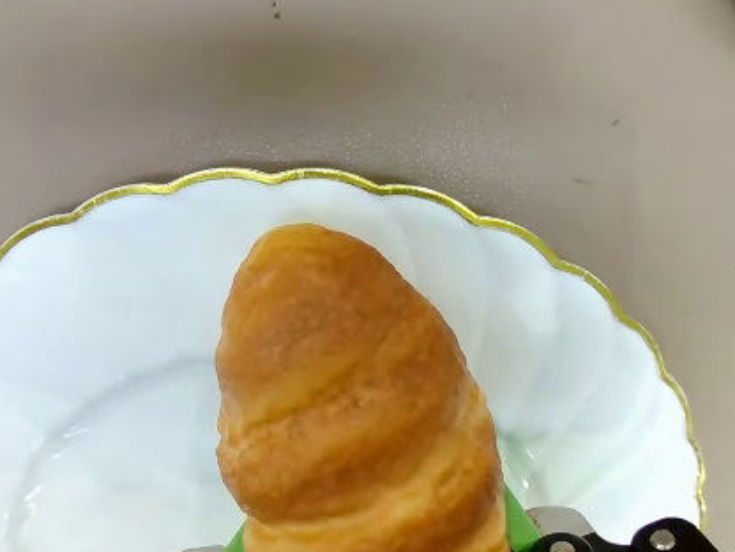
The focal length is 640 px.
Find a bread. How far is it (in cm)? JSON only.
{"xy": [361, 467], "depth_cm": 9.1}
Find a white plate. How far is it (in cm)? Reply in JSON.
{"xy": [43, 450], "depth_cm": 13.0}
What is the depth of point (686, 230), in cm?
13.0
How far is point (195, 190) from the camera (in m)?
0.110
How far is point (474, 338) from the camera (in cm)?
12.2
